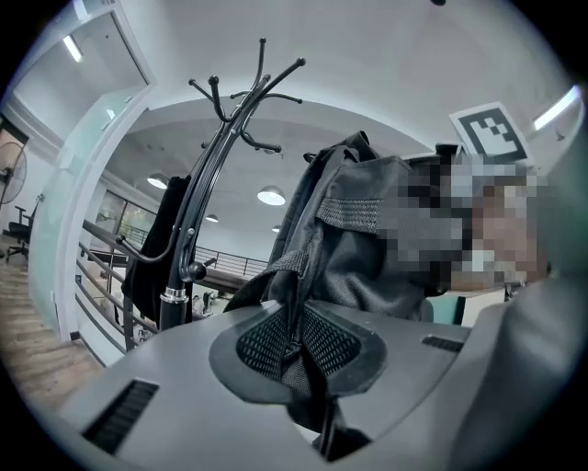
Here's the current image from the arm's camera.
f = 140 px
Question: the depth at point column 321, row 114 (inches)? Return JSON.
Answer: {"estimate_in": 31.8}

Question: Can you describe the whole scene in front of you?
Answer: I'm looking through a wide, fisheye view at an indoor space that looks like an office, with white walls and hanging ceiling lamps. A dark bag is close in front of me, next to a tall black stand with curved hooks. There is a glass panel and a railing to the left, and part of the right side is pixelated.

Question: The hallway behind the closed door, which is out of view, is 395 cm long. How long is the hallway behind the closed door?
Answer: 395 cm

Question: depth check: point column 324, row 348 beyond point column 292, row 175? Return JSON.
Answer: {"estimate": false}

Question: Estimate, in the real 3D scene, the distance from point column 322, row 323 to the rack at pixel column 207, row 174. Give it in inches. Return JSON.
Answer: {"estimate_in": 11.8}

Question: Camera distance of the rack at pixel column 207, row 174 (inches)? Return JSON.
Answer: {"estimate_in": 9.2}

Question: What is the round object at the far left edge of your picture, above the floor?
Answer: A fan

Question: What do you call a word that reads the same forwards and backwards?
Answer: A palindrome

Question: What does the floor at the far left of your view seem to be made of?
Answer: It looks like wood or wood-effect planks.

